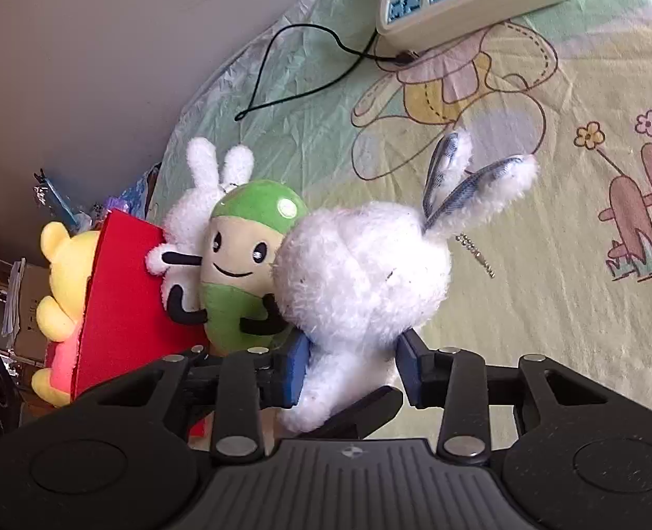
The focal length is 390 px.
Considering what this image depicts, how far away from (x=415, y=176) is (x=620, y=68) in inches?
5.90

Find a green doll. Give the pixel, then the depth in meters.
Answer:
(244,265), 0.251 meters

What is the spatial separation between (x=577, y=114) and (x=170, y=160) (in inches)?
25.39

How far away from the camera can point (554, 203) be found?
170mm

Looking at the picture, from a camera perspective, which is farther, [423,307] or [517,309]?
[517,309]

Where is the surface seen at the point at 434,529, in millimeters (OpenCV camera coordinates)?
(13, 35, 42)

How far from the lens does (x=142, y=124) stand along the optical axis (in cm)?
76.0

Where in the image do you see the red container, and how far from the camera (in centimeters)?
[130,306], 30.6 centimeters

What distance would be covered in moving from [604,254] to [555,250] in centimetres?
2.5

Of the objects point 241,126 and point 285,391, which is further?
point 241,126

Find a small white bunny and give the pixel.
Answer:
[203,197]

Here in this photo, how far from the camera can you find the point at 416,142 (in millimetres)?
250

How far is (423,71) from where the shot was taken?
0.26 meters

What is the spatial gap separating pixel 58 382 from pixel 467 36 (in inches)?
16.62

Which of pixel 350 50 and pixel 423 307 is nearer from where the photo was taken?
pixel 423 307

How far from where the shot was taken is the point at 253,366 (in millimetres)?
91

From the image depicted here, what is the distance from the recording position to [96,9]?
1.525 feet

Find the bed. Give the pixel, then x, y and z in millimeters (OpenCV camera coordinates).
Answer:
(589, 265), at (120, 2, 149)

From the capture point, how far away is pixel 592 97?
0.16 meters

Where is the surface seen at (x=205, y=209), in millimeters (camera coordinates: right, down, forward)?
(-101, -45, 313)

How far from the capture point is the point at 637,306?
12.7 centimetres

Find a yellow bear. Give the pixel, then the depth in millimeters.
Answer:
(62, 286), 279 millimeters
